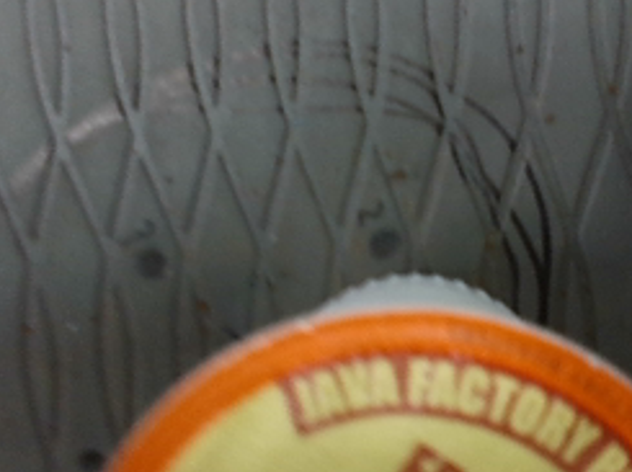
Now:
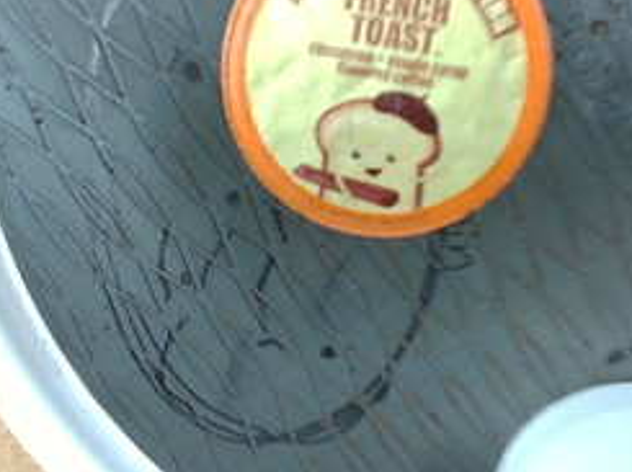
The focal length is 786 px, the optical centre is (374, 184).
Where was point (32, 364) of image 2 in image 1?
out of view
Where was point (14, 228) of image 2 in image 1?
out of view
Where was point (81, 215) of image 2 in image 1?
out of view
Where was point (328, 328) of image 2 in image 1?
out of view
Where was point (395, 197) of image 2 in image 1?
out of view
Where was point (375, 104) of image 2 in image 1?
out of view
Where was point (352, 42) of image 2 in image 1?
out of view
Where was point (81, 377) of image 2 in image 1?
out of view
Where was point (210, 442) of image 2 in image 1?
out of view
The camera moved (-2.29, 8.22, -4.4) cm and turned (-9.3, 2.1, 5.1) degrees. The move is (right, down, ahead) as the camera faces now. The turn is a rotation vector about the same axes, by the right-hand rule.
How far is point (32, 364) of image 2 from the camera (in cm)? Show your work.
Same point in image 1: out of view, so can't triangulate
Depth by eye ≈ 17.9 cm
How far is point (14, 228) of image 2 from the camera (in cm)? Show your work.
Same point in image 1: out of view, so can't triangulate
Depth by eye ≈ 17.2 cm
